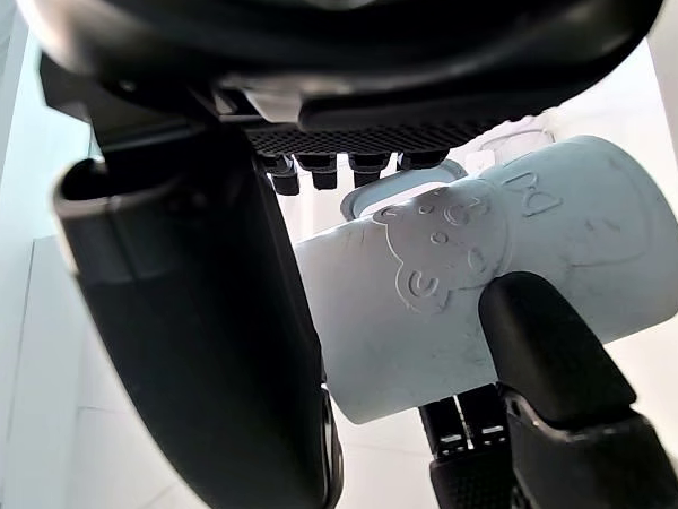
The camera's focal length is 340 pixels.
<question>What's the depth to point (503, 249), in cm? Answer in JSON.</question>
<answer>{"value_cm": 9.8}</answer>
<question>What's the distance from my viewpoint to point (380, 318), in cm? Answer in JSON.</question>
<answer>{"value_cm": 9.9}</answer>
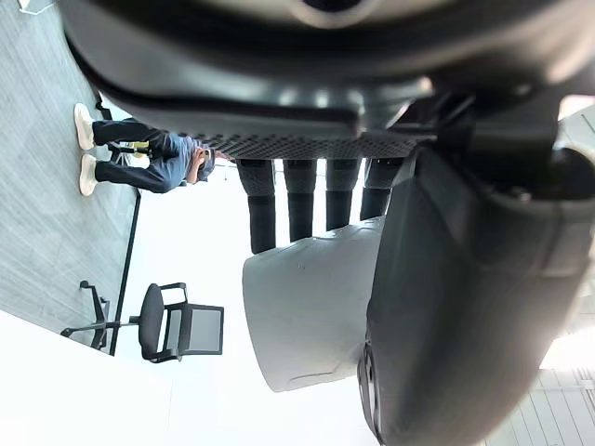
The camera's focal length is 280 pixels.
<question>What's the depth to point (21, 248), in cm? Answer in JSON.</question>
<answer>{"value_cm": 137.9}</answer>
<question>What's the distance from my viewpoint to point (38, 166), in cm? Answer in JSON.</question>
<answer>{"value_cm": 145.0}</answer>
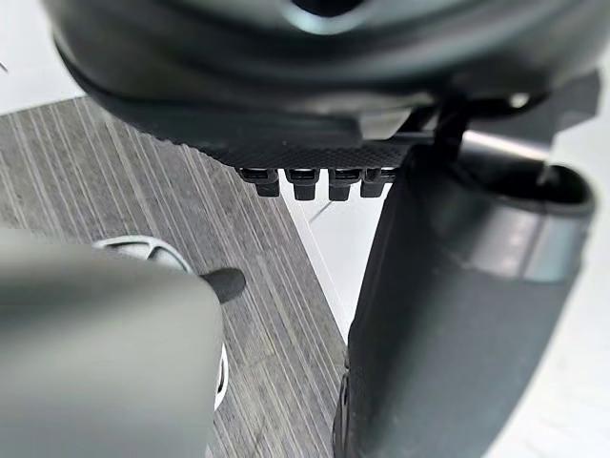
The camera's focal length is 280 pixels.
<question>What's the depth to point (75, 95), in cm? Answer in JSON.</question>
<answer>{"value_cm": 57.3}</answer>
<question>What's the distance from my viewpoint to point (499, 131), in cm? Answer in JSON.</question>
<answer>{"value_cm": 4.5}</answer>
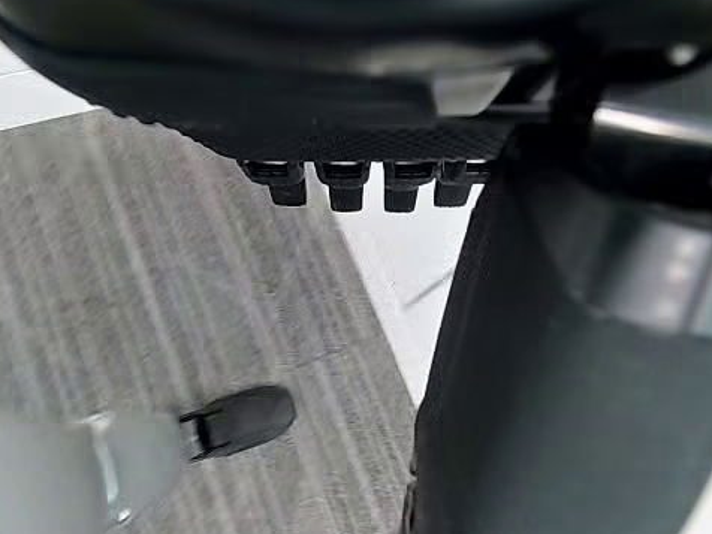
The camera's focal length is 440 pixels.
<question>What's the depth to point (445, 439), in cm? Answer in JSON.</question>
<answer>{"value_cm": 6.7}</answer>
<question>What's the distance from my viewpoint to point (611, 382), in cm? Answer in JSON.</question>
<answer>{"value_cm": 4.6}</answer>
